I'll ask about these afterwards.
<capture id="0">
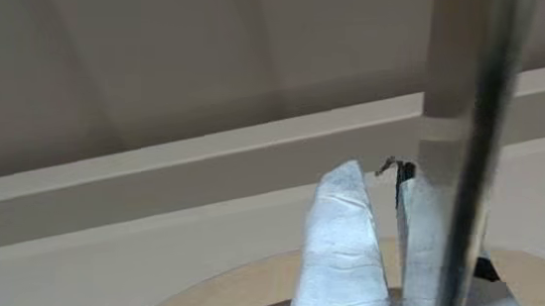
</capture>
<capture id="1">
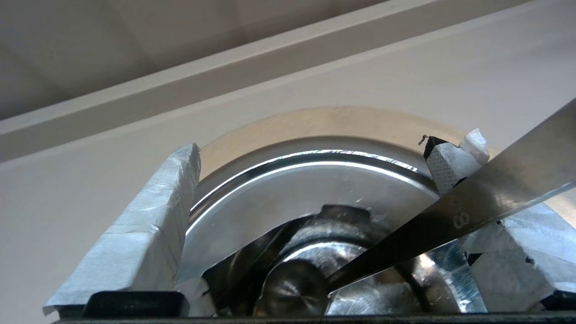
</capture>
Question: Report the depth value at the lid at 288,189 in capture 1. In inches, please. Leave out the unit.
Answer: 7.1

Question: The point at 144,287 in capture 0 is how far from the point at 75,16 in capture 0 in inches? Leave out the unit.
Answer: 4.1

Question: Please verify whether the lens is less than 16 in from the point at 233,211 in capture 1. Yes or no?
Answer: yes

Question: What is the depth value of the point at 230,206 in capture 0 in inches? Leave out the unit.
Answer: 10.9

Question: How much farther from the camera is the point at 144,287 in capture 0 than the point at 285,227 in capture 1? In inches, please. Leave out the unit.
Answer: 3.3

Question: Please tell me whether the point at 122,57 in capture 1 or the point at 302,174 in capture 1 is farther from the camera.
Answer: point at 122,57 in capture 1

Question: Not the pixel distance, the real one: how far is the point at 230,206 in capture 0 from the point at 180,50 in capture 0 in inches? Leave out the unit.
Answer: 2.7

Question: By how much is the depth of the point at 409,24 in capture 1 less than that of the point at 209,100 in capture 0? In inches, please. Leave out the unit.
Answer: 2.7

